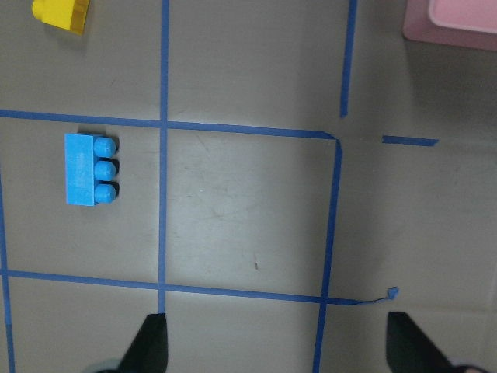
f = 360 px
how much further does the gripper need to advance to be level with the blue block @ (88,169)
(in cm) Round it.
roughly 32 cm
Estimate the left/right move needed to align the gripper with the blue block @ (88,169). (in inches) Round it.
left by 9 in
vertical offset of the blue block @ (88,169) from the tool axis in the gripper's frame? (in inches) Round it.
up by 2 in
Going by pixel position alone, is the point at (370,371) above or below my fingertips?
below
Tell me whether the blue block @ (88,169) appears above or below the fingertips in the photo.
above
